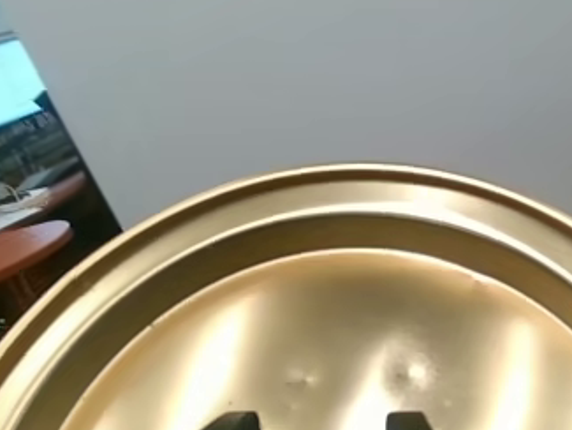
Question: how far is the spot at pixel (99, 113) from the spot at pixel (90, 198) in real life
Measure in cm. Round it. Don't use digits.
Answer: one hundred ninety-five centimetres

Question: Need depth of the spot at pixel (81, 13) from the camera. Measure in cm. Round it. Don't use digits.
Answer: sixty-three centimetres

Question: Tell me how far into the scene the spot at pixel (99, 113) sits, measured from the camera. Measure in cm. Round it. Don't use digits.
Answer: sixty-seven centimetres

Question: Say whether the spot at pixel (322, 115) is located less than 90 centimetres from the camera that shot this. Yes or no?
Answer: yes

